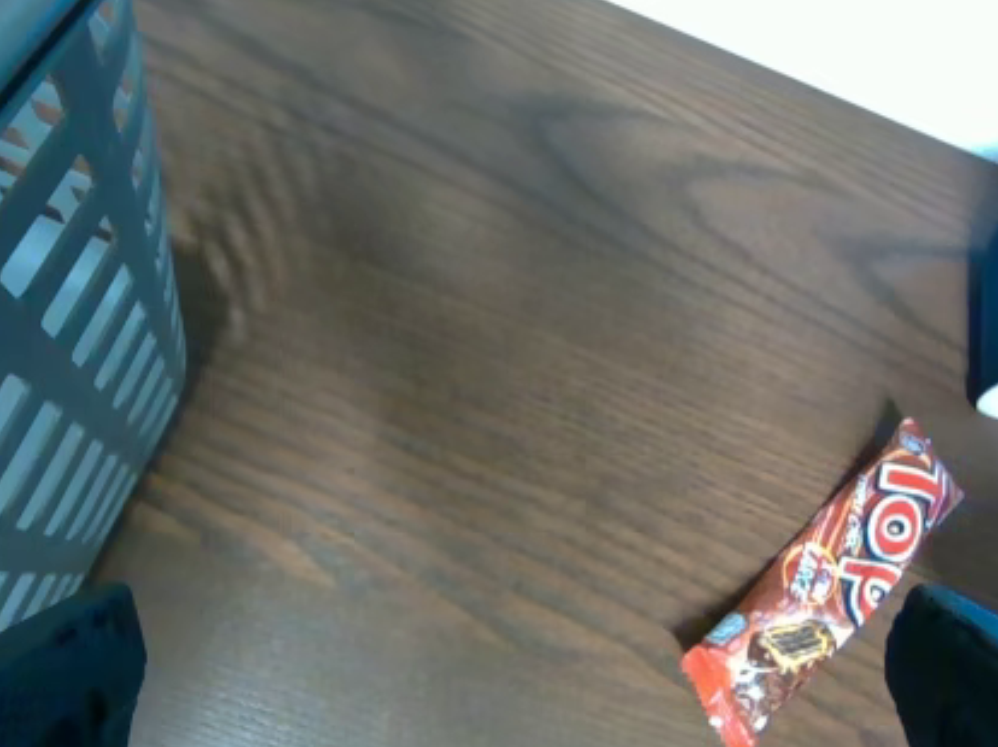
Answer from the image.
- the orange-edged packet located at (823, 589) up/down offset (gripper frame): down: 6.9 in
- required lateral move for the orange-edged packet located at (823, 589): right
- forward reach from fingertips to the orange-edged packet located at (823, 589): 7.7 in
